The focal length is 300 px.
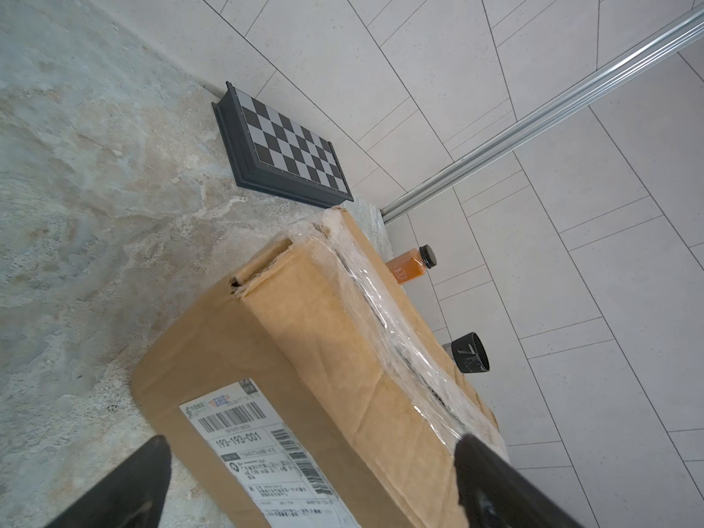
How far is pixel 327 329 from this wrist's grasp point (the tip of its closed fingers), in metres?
0.056

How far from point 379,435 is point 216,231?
0.266m

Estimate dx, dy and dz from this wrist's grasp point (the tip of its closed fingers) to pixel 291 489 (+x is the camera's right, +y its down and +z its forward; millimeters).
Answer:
(-19, 59, 61)

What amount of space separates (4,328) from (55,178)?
115mm

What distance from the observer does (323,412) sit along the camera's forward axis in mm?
120

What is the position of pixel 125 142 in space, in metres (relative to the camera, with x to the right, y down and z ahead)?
(-0.221, -0.111, 0.266)

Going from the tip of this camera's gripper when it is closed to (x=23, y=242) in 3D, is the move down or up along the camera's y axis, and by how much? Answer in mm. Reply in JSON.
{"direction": "up", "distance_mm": 71}

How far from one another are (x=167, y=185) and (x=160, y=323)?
0.458 feet

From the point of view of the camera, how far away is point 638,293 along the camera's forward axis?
1.869 feet

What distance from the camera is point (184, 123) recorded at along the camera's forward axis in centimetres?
34.0

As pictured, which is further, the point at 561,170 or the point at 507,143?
the point at 507,143

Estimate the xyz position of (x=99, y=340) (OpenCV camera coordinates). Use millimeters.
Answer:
(-181, 51, 185)

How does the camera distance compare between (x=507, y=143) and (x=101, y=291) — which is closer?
(x=101, y=291)

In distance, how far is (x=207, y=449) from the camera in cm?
17.2

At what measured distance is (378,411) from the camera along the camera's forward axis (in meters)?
0.143

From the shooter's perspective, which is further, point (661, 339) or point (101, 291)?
point (661, 339)

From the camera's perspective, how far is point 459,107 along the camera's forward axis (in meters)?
0.620

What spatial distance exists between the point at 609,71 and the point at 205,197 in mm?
743

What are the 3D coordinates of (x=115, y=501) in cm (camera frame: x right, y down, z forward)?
(-5.3, 5.0, 5.7)

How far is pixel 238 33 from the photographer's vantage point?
1.296 ft

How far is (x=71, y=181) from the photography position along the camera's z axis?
0.695 feet

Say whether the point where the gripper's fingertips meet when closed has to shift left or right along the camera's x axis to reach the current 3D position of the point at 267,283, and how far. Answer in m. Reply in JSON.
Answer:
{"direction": "left", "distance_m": 0.023}

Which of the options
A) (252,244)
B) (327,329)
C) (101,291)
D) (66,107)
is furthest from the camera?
(252,244)

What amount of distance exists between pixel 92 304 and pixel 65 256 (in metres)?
0.038

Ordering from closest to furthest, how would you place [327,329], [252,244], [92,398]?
[327,329]
[92,398]
[252,244]

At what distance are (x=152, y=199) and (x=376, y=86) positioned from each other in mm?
413

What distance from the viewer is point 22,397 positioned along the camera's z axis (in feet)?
0.468
